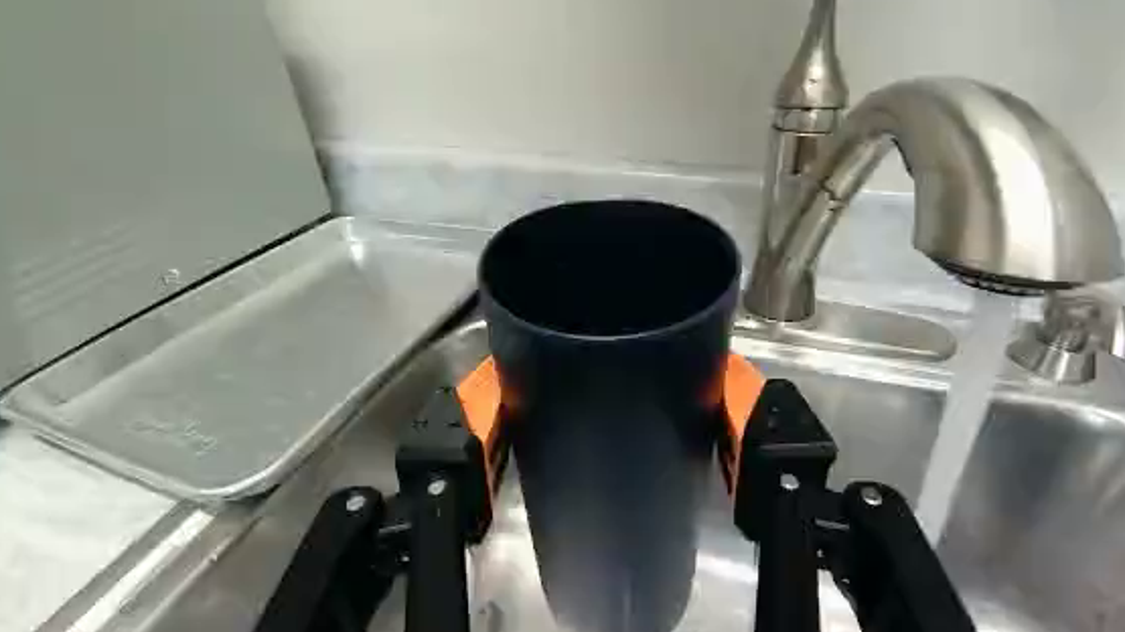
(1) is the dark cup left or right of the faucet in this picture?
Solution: Left.
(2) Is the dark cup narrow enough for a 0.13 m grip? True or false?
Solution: True.
